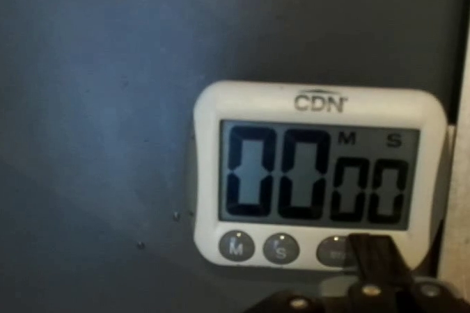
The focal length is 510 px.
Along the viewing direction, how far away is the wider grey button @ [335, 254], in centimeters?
17.1 cm
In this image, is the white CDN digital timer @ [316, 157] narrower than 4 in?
Yep
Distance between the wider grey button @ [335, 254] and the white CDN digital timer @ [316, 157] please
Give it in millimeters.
34 mm
